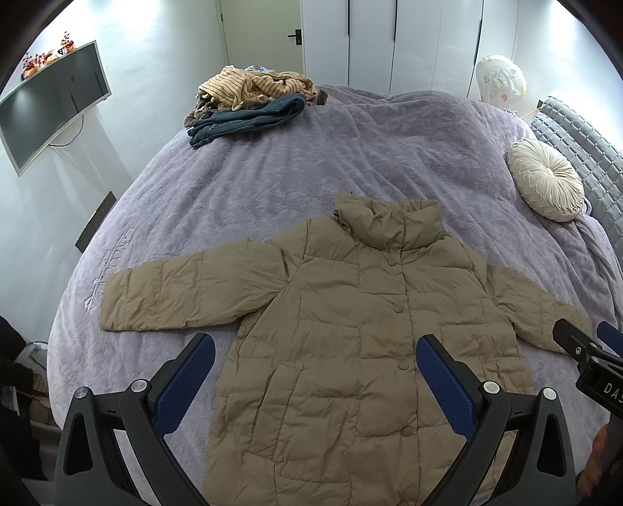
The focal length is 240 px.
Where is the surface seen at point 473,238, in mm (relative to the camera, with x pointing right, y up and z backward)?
(399, 66, -499)

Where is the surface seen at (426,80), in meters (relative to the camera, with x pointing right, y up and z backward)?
(0.999, 1.629, -1.460)

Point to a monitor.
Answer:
[47, 105]

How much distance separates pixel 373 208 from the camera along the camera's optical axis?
1.616 ft

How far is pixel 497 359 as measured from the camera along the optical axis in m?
0.310

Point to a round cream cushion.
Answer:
[545, 187]

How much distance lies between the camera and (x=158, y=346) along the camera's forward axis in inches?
14.12

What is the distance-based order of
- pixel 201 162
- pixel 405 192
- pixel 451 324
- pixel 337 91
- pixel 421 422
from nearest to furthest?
pixel 421 422 → pixel 451 324 → pixel 405 192 → pixel 201 162 → pixel 337 91

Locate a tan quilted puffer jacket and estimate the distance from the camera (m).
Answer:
(351, 331), 0.366 m

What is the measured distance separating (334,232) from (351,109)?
62.1 cm

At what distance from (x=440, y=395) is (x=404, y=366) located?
0.279 metres

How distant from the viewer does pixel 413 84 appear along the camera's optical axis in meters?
1.529

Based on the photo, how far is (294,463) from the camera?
0.238 metres

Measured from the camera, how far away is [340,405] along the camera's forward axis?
28.7cm

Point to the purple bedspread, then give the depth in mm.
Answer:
[273,175], 613 mm

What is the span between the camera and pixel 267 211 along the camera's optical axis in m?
0.538

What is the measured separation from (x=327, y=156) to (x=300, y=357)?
0.570 m

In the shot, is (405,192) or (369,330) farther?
(405,192)

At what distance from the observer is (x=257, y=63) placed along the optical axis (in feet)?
5.533

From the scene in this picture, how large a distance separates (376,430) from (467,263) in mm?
369

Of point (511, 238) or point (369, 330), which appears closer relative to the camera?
point (369, 330)
